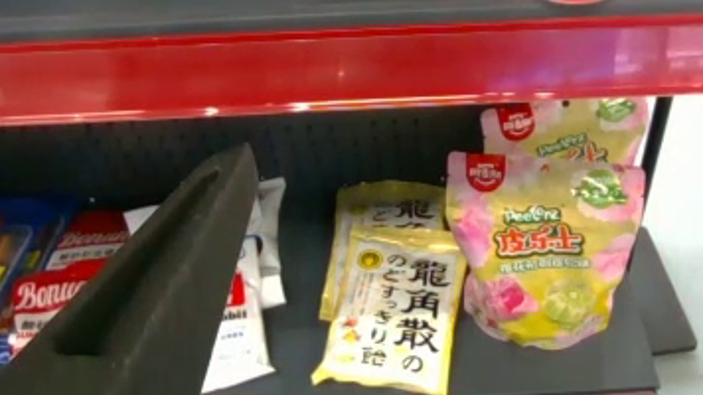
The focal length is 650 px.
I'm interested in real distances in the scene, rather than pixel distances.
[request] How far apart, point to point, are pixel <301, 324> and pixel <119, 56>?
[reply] About 0.432 m.
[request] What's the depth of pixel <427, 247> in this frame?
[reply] About 0.725 m.
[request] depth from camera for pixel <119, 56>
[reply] About 0.328 m.
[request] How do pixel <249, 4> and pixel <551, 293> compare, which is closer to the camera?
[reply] Pixel <249, 4>.
